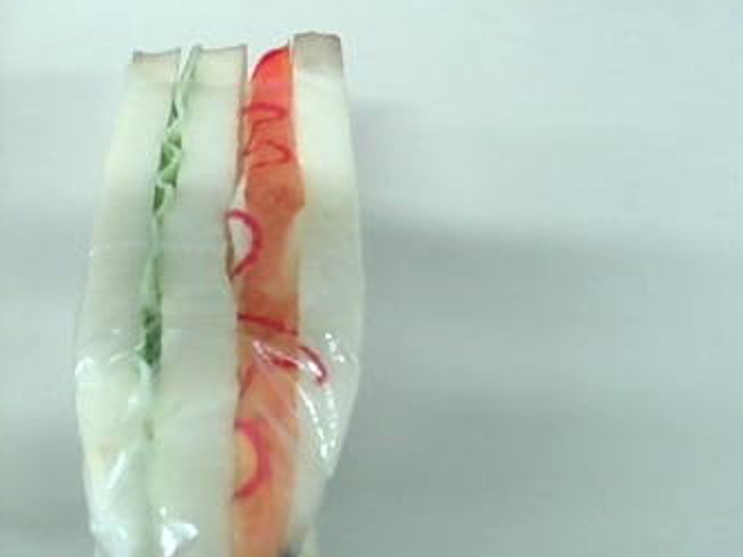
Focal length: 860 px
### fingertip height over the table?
About 12.5 cm.

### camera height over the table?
About 27.4 cm.

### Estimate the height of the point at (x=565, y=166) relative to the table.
About 0.0 cm.

